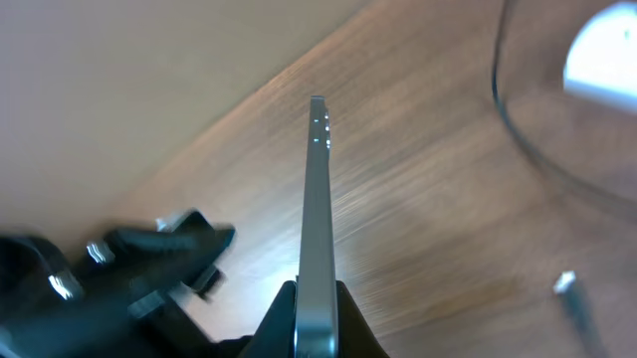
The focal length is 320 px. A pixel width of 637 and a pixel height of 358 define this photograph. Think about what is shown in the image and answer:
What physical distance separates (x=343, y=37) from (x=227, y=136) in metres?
0.238

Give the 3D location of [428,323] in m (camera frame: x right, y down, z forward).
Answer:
(0.104, 0.134, 0.294)

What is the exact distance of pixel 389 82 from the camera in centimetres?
39.1

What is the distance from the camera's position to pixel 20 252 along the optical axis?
0.197 m

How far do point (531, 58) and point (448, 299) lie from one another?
9.68 inches

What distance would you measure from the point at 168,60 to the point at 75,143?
0.227 m

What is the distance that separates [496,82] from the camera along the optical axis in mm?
324

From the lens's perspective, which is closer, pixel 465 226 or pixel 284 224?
pixel 465 226

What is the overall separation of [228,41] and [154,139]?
23.0 cm

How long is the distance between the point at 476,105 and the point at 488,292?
0.181 metres

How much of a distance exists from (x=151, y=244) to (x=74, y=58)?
0.374 metres

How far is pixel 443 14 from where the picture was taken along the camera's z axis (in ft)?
1.240

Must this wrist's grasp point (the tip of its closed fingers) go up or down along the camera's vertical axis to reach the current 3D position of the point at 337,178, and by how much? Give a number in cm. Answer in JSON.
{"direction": "up", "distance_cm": 3.4}

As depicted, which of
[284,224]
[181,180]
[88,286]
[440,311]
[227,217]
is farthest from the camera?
[181,180]

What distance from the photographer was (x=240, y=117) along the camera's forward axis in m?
0.523

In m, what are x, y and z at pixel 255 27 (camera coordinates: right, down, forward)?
(-0.080, -0.201, 0.429)

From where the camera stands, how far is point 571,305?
0.246 metres

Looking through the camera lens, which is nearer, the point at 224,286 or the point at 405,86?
the point at 405,86

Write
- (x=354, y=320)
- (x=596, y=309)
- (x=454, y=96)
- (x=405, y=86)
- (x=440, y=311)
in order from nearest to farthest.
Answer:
(x=354, y=320), (x=596, y=309), (x=440, y=311), (x=454, y=96), (x=405, y=86)

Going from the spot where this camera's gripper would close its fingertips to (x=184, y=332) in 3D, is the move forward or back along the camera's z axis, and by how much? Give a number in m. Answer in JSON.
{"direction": "forward", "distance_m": 0.088}

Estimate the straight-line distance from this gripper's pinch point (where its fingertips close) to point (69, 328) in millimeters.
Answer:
91

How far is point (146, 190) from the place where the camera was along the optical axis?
2.014 ft

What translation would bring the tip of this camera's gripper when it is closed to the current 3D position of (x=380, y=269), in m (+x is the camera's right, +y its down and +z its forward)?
(0.067, 0.060, 0.238)

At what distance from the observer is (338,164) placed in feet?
1.299

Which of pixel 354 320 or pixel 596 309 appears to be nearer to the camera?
pixel 354 320

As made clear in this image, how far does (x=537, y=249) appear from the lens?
0.875ft

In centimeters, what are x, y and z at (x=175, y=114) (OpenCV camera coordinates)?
(-22.6, -10.2, 52.0)
